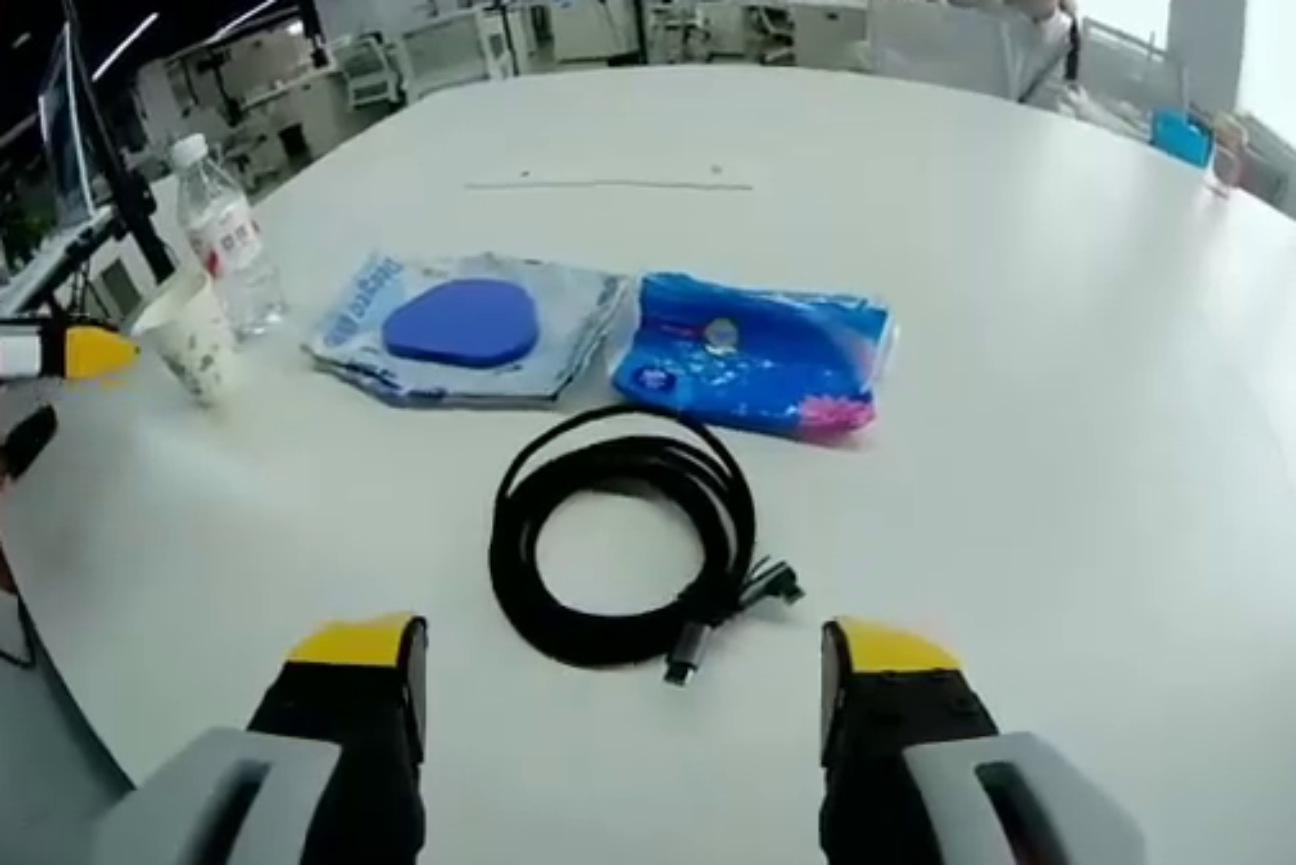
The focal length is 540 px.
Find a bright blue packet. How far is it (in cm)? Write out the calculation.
Location: (760, 355)
Endpoints: (628, 342), (877, 374)
Apparent size = sqrt((877 - 628)^2 + (374 - 342)^2) = 251 px
Physical size ≈ 13.0 cm
Distance = focal length * physical size / apparent size = 540 * 13.0 / 251 = 28.0 cm
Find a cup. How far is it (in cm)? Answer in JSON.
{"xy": [188, 334], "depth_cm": 28.7}
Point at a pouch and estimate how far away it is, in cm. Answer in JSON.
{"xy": [555, 316], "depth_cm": 31.9}
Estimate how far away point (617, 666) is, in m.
0.178
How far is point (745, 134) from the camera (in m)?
0.551
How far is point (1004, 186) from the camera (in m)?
0.426
